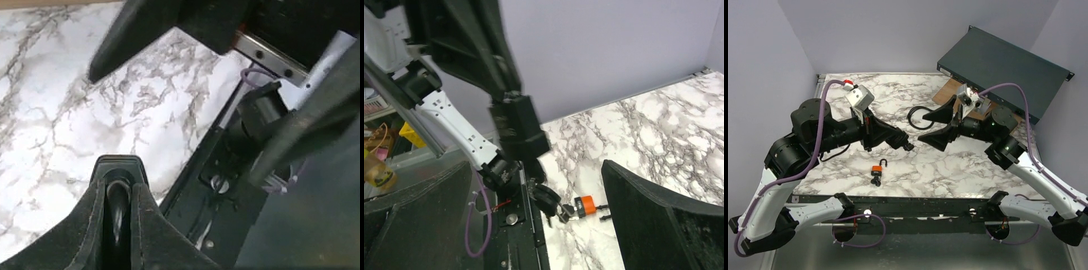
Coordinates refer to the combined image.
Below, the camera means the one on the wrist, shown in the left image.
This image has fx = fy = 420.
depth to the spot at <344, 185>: 76 cm.
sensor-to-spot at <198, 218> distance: 62 cm.
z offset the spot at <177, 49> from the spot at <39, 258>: 68 cm.
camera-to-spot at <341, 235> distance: 71 cm.
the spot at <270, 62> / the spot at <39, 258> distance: 20 cm.
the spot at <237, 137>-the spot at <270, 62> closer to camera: The spot at <270, 62>.
